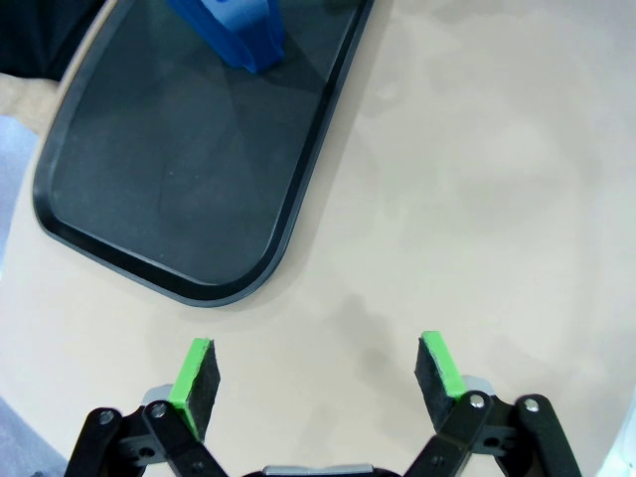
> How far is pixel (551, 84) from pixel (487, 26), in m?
Roughly 0.069 m.
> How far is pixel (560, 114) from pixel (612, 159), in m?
Roughly 0.056 m.
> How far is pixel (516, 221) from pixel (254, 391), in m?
Roughly 0.212 m.
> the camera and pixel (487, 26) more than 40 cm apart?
no
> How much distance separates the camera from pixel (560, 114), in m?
The camera is 0.215 m from pixel (560, 114).
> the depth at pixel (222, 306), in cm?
Depth: 24.0 cm.
